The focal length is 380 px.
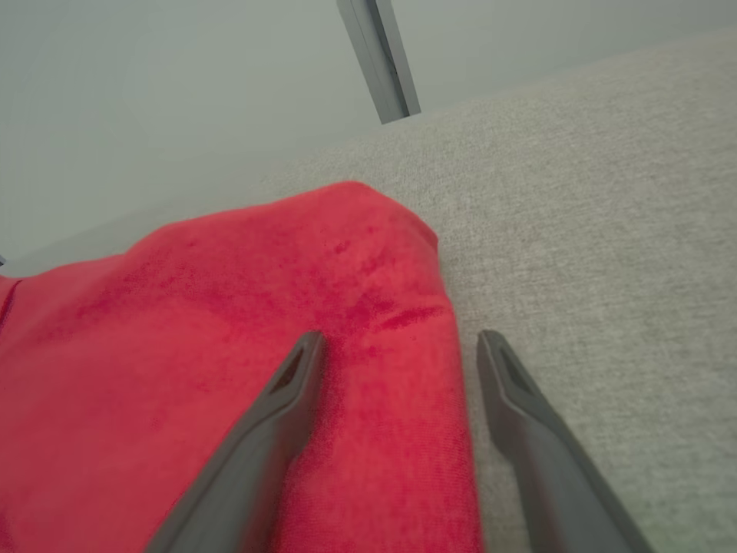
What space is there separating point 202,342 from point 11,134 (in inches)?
34.00

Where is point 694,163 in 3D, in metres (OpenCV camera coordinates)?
(0.114, -0.040, 0.126)

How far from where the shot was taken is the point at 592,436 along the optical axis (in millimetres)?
77

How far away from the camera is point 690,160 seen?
0.13 meters

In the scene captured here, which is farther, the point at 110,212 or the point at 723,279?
the point at 110,212

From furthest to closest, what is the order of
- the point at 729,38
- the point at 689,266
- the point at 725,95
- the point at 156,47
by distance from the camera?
the point at 156,47
the point at 729,38
the point at 725,95
the point at 689,266

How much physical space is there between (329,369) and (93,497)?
0.06 meters

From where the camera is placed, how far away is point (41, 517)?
86 millimetres

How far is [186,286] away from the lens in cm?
12.1

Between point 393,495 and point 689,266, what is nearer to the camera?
point 393,495

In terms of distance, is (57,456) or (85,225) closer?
(57,456)

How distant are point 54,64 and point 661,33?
84.9cm

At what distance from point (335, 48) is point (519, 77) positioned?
25.3 centimetres

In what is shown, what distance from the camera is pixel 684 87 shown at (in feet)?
0.55

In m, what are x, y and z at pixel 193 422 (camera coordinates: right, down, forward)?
(-0.045, 0.037, 0.096)

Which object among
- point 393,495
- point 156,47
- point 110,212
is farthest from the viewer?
point 110,212

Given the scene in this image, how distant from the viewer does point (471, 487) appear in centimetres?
7.2

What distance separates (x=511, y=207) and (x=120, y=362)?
0.14 metres

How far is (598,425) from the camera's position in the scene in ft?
0.26

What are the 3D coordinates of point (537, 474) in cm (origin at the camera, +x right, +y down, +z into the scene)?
(3.0, 3.4, 6.1)

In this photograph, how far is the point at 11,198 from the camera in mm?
799

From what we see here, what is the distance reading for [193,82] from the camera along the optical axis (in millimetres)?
599

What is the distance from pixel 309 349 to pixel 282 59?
22.59 inches
